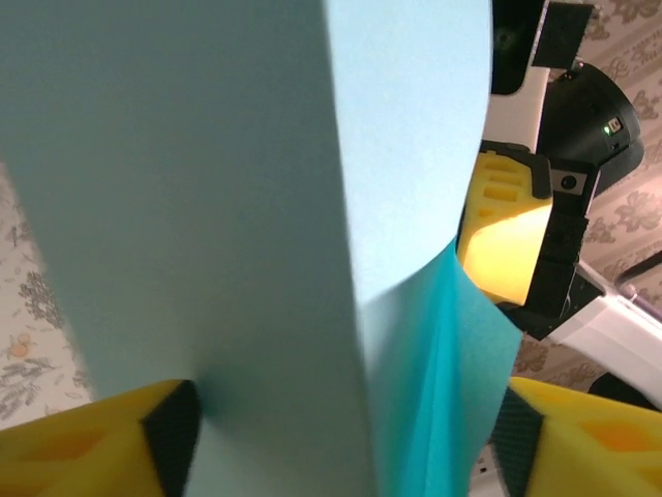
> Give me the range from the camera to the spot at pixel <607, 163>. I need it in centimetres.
23.8
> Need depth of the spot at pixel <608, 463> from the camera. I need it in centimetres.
5.6
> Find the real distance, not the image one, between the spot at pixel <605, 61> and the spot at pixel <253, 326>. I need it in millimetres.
632
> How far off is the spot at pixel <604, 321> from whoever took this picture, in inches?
12.1
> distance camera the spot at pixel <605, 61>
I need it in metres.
0.522
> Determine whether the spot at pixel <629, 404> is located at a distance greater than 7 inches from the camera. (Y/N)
Y
